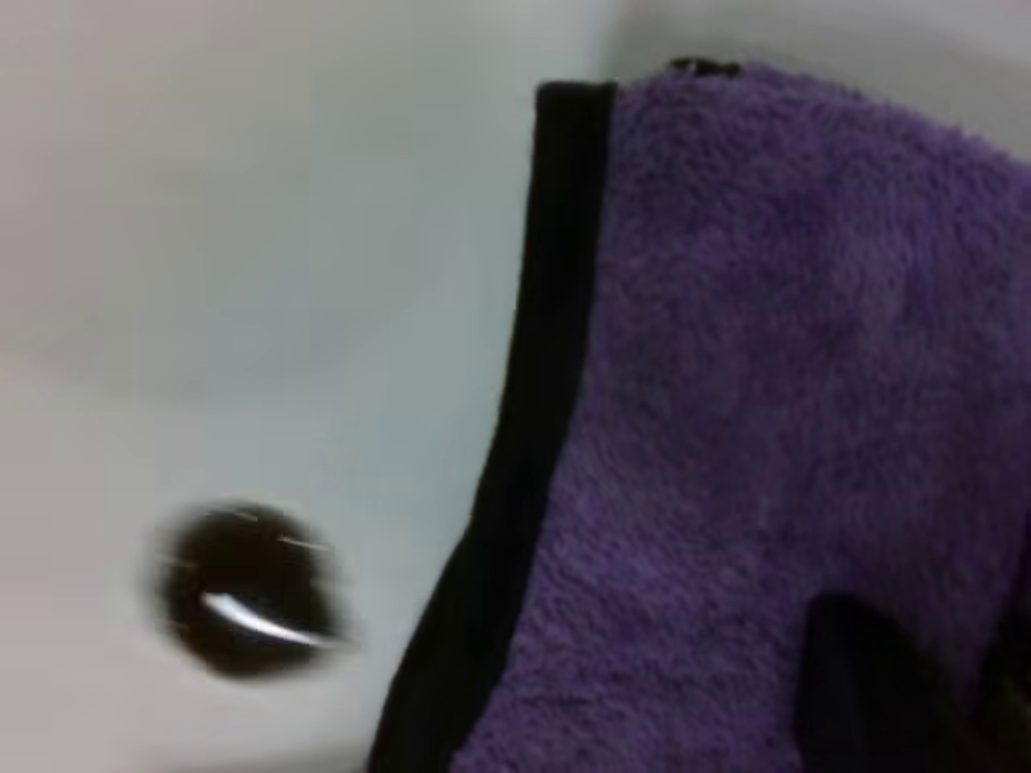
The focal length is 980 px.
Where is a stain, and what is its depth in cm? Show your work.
Position in the image: (247, 588)
Edges: (224, 505), (267, 676)
Apparent span = √((267 − 224)² + (676 − 505)²) = 176 px
Real span ≈ 2.7 cm
Depth = focal length × real span ÷ apparent span = 980 × 2.7 ÷ 176 = 15.0 cm
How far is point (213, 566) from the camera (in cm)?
14.9
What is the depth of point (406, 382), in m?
0.139
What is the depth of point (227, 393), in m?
0.143
